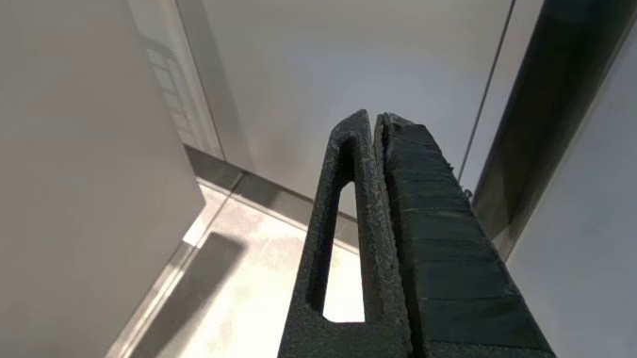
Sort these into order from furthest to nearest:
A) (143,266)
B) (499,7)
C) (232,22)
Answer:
(143,266) → (232,22) → (499,7)

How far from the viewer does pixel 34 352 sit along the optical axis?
0.57 m

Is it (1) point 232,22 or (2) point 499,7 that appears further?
(1) point 232,22

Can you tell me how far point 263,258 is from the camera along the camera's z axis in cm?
79.3

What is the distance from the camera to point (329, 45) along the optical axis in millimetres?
507

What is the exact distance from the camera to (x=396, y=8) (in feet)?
1.44

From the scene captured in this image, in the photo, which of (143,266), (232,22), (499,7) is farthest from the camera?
(143,266)

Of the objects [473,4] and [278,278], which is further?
[278,278]

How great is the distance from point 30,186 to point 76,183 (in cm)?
5.3

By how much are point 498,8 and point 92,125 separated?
329 mm

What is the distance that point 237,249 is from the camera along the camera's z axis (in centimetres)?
79.8

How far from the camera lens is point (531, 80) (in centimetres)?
44.3

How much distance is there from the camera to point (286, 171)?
735 mm

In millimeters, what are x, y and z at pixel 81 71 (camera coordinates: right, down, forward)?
(-180, -82, 462)

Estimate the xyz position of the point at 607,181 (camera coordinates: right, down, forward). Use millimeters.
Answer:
(180, 2, 375)

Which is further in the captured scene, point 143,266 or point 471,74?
point 143,266

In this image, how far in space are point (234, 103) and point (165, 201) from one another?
0.13 metres

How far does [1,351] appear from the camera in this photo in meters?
0.52

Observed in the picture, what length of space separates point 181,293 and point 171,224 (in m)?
0.12

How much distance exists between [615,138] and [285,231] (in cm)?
51.3

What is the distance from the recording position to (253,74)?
1.959ft

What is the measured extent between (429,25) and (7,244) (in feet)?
1.17

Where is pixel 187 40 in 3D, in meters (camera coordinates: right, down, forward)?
(-0.129, -0.137, 0.599)
